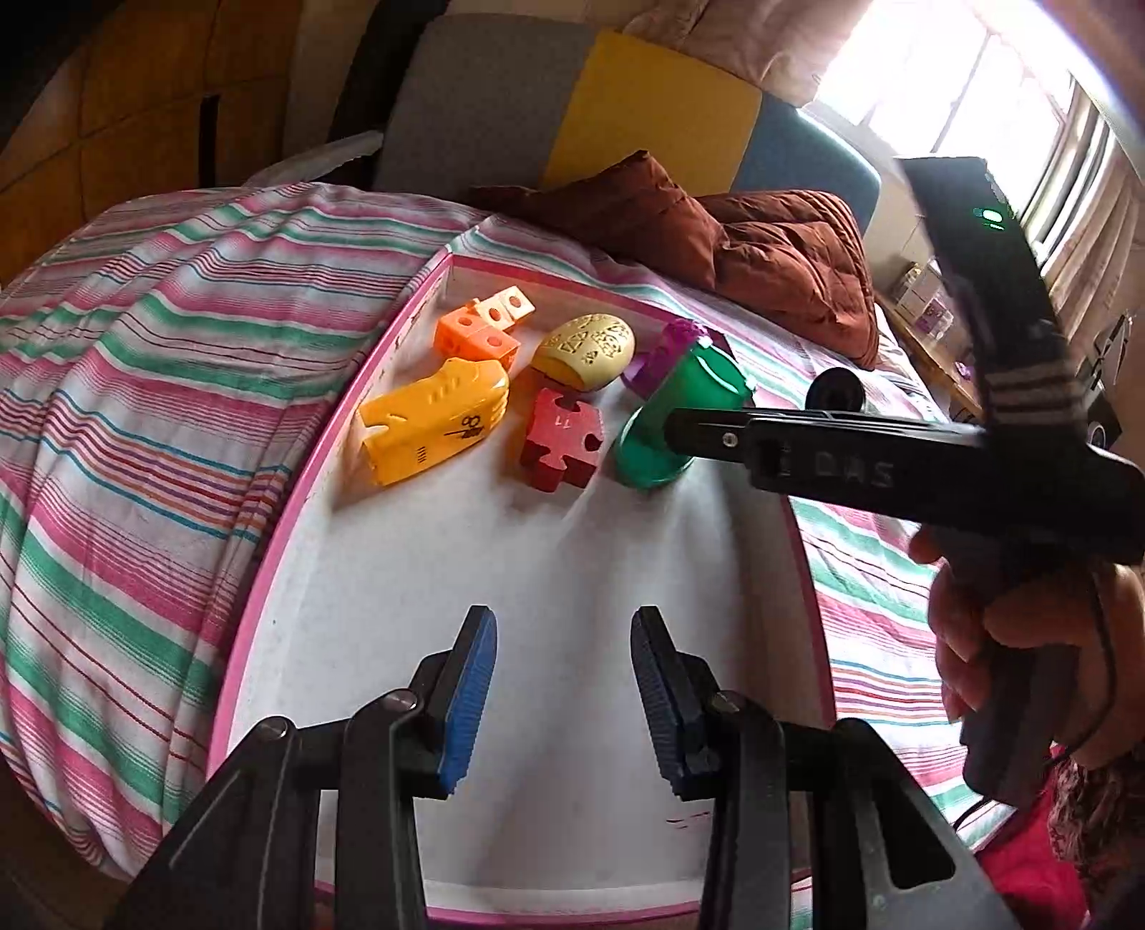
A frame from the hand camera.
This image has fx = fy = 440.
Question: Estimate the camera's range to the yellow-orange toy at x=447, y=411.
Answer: 16.0 centimeters

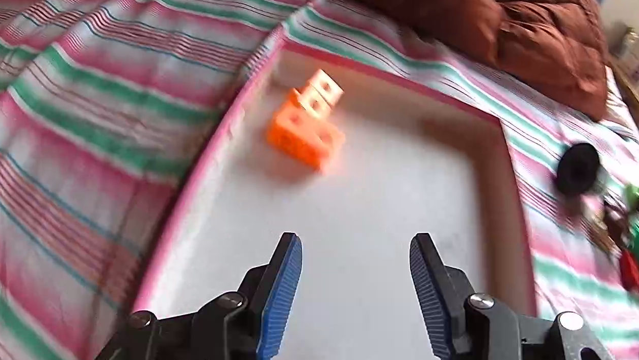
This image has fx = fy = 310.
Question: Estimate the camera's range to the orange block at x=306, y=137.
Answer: 17.6 centimeters

